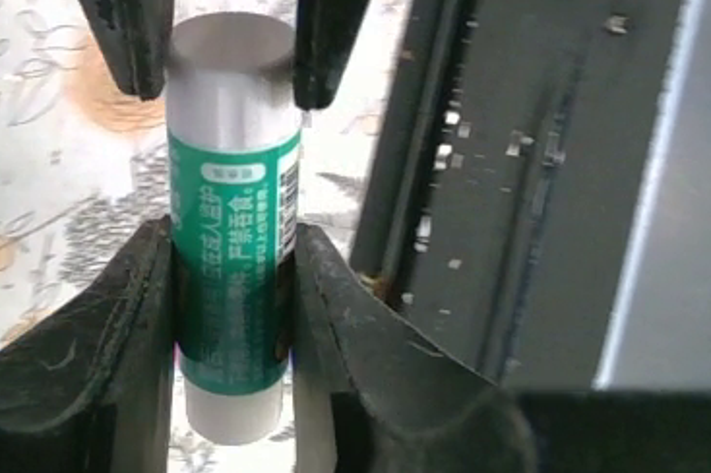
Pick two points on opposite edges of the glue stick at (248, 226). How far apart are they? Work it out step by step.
Actual span: about 1.8 cm
Edges: (171, 231), (295, 224)
Span in the image = sqrt((295 - 171)^2 + (231 - 224)^2) = 124 px
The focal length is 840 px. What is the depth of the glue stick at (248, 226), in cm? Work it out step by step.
Depth = focal length * actual span / span in the image = 840 * 1.8 / 124 = 12.2 cm
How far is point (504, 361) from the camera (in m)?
0.38
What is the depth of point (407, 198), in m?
0.36
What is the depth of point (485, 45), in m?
0.36
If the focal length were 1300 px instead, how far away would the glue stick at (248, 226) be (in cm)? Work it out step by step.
Depth = focal length * actual span / span in the image = 1300 * 1.8 / 124 = 18.9 cm
